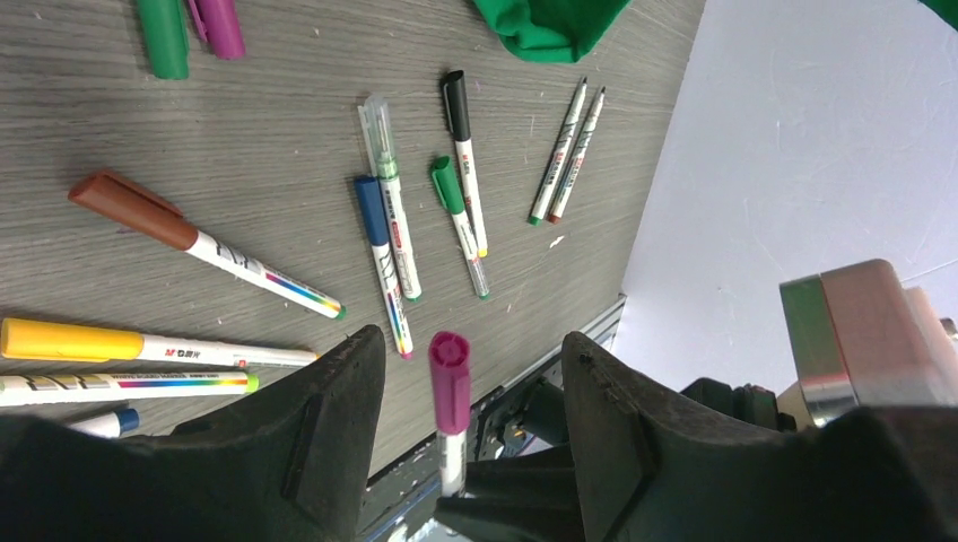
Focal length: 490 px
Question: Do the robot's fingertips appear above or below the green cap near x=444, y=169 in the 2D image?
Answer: The robot's fingertips appear below the green cap near x=444, y=169 in the 2D image.

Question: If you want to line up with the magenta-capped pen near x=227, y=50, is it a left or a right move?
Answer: For the magenta-capped pen near x=227, y=50, it's left.

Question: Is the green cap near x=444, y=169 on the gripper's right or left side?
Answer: Left, judging by the image.

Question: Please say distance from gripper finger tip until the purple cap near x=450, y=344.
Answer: The gap is 1 cm.

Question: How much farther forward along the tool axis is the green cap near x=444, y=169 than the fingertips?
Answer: The green cap near x=444, y=169: 16 cm.

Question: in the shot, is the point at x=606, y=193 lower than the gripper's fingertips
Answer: No.

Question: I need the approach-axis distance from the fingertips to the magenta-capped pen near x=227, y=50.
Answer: Approximately 9 cm.

